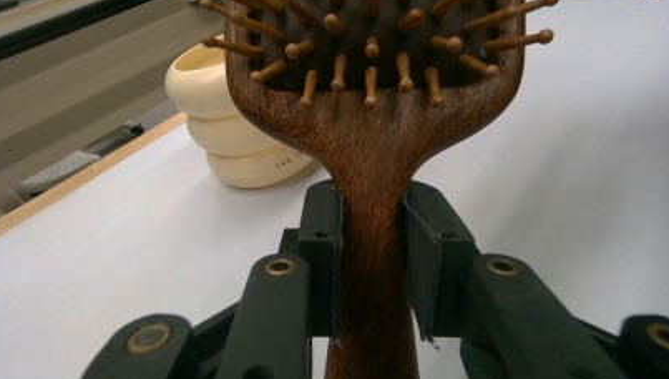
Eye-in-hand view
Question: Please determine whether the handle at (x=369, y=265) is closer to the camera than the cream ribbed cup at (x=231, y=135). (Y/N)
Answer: Y.

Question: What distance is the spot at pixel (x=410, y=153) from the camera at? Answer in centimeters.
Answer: 8.7 cm.

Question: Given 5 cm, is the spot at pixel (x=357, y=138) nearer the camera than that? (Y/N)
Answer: N.

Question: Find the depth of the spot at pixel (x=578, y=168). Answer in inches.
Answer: 8.8 in.

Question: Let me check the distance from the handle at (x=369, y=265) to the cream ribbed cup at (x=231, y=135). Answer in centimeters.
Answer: 19.1 cm.

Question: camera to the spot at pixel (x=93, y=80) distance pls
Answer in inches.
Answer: 47.2 in.

